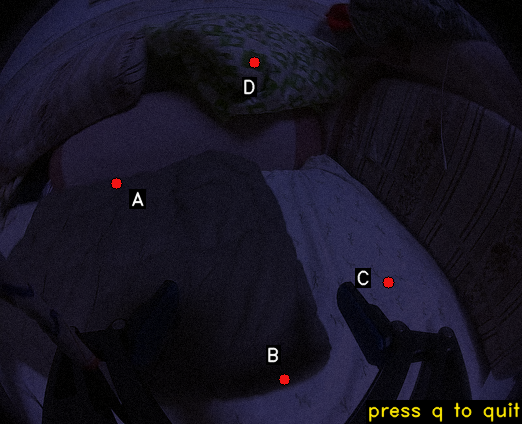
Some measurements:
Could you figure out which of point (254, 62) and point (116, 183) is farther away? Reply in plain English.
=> Farther: point (254, 62)
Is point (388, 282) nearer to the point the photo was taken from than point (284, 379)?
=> no
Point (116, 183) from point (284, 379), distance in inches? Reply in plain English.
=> Roughly 12.4 inches in a straight line.
